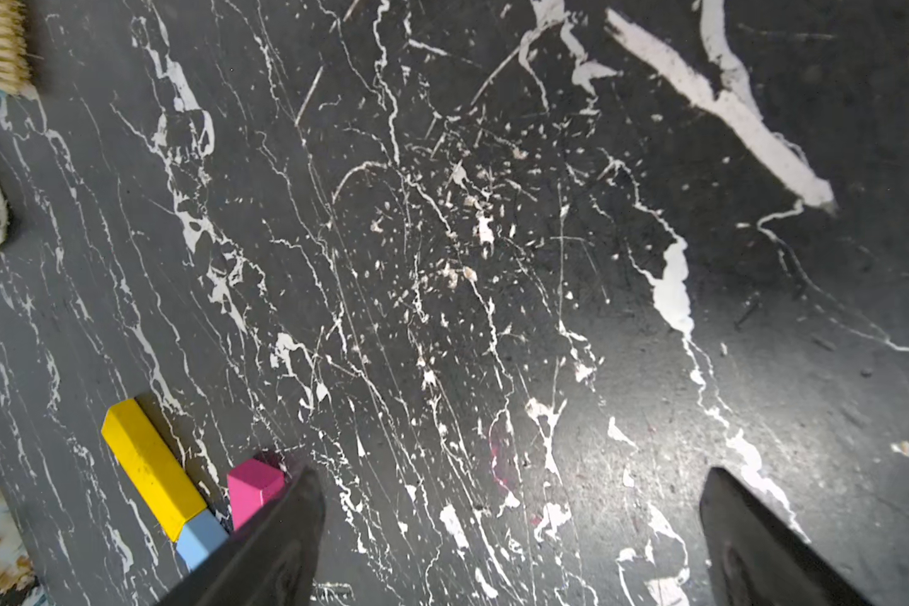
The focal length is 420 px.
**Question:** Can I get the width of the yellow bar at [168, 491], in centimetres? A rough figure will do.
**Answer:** Around 3 centimetres across.

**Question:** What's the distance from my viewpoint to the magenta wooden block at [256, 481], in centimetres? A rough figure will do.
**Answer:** Roughly 23 centimetres.

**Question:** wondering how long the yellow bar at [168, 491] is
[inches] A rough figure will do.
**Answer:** 3 inches end to end.

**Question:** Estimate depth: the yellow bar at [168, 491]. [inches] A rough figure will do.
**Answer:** The depth is 11 inches.

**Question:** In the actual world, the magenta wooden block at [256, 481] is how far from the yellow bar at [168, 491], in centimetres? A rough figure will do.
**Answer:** The distance is about 9 centimetres.

